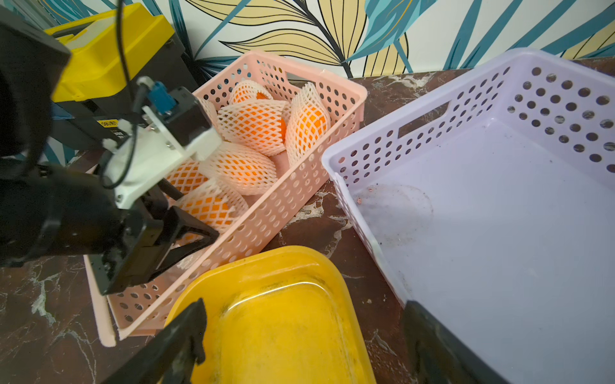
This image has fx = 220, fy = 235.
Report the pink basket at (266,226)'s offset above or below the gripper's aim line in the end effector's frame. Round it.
It's 0.06 m down in the gripper's frame.
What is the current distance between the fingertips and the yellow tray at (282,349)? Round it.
Close to 0.15 m.
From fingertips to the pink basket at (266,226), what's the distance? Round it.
Around 0.16 m, I'd say.
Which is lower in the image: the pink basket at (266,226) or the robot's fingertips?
In the image, the robot's fingertips appear lower than the pink basket at (266,226).
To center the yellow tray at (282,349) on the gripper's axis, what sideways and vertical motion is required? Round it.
Go 0.02 m left and 0.14 m down.
